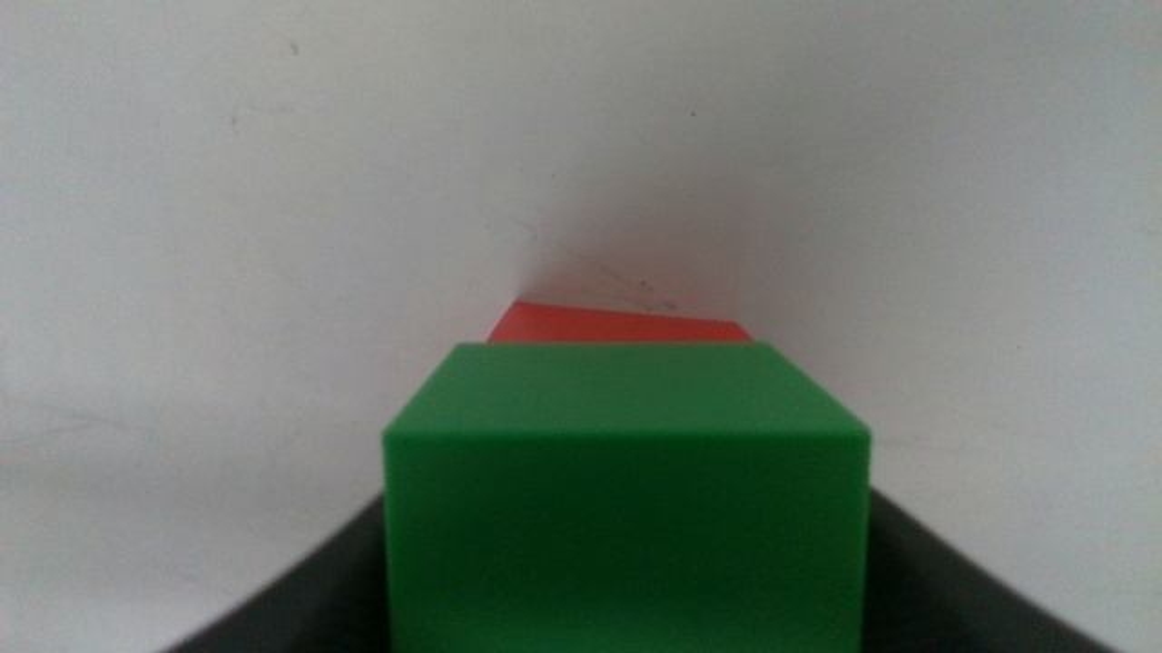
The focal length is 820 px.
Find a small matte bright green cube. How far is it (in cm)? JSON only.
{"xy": [627, 479], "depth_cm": 8.6}
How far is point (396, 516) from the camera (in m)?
0.087
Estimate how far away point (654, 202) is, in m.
0.173
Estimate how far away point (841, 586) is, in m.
0.092
